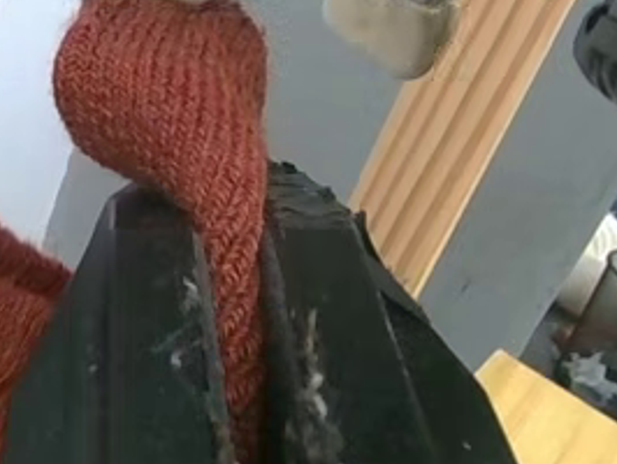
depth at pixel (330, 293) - 0.071m
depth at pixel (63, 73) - 0.078m
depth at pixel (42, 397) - 0.062m
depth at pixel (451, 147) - 0.394m
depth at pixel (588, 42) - 0.104m
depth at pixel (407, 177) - 0.404m
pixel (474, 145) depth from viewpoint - 0.391m
